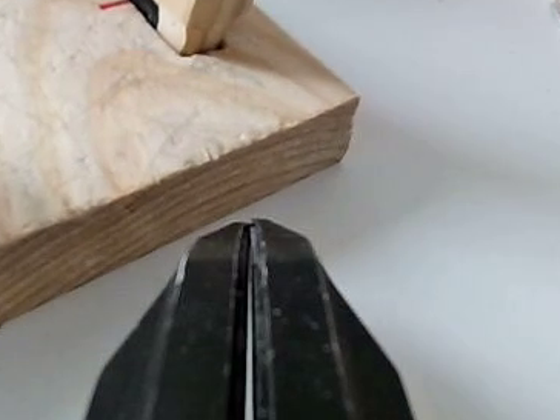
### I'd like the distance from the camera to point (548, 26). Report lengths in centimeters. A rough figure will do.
about 20 cm

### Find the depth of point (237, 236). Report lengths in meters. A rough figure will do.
about 0.09 m

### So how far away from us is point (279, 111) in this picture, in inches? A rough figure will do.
about 5 in

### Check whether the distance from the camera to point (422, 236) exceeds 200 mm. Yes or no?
no

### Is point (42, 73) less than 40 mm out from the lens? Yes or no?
no

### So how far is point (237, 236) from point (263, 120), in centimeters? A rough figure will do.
about 4 cm

